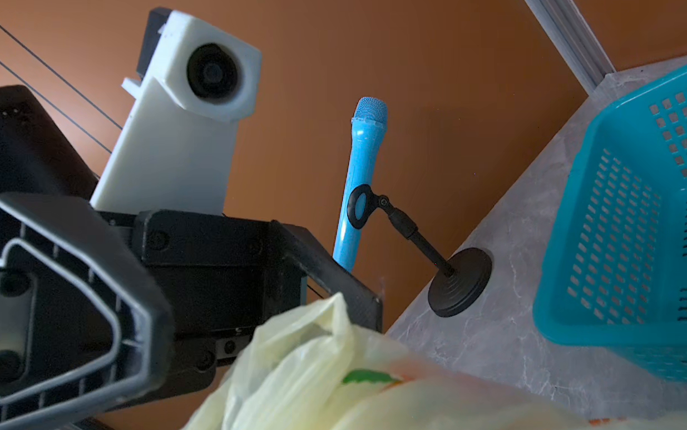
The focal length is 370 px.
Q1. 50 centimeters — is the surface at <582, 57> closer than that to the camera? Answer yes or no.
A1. No

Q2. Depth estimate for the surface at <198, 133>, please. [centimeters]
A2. 17.2 centimeters, roughly.

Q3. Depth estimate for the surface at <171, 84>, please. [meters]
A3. The surface at <171, 84> sits about 0.160 meters away.

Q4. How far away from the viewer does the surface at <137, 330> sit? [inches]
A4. Roughly 3.8 inches.

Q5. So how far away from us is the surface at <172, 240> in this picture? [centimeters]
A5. Maybe 16.1 centimeters.

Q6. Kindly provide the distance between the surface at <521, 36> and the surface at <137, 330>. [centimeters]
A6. Straight line: 72.1 centimeters.

